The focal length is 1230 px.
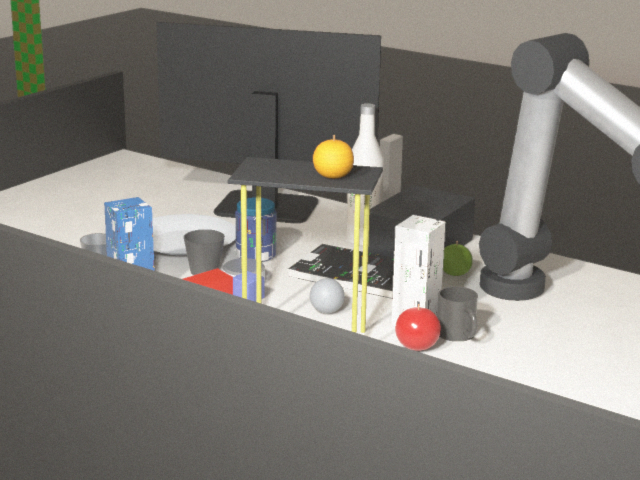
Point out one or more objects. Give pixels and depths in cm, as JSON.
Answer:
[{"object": "ball", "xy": [327, 295], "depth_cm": 229.0}, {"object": "cup", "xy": [204, 250], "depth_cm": 244.9}]

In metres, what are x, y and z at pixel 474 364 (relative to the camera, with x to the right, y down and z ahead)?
(0.270, 0.217, 2.142)

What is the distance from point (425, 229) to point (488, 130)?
11.946ft

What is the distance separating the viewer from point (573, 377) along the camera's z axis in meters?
2.102

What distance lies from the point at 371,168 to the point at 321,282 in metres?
0.277

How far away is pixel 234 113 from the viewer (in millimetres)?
2796

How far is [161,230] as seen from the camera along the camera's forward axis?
270.1 centimetres

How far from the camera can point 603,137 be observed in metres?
5.674

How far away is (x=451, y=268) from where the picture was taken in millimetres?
2477

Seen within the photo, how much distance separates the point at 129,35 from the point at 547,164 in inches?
221.04

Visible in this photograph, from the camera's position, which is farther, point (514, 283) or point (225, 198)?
point (225, 198)

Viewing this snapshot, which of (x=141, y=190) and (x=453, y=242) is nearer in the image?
(x=453, y=242)

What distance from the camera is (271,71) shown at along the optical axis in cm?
274.1

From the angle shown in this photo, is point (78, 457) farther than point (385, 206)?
No

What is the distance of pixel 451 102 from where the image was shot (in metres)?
6.211

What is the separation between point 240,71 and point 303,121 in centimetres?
18.0

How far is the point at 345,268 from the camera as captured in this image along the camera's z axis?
249.2cm

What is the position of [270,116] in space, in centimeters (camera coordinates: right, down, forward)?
(-11.1, -27.7, 275.1)
